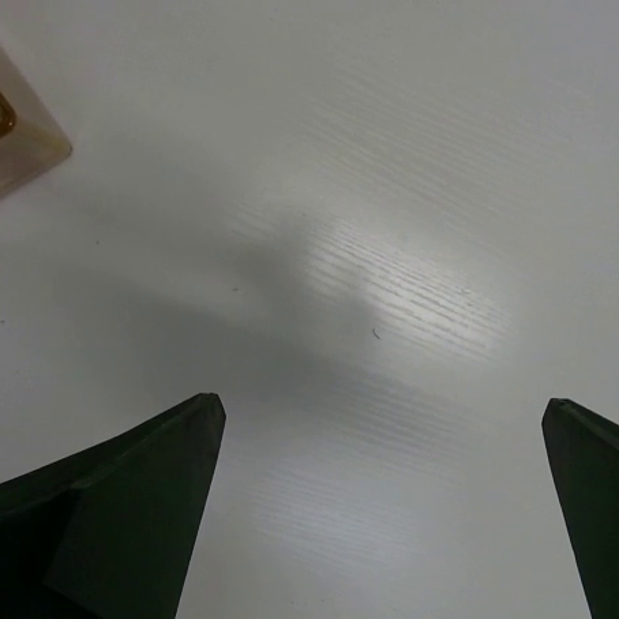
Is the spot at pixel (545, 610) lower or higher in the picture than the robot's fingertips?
lower
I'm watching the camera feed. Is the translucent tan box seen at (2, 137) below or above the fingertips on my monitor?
above
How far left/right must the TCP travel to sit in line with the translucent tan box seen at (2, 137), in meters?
0.132 m to the left
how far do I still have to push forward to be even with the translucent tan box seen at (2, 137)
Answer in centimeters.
around 9.4 cm
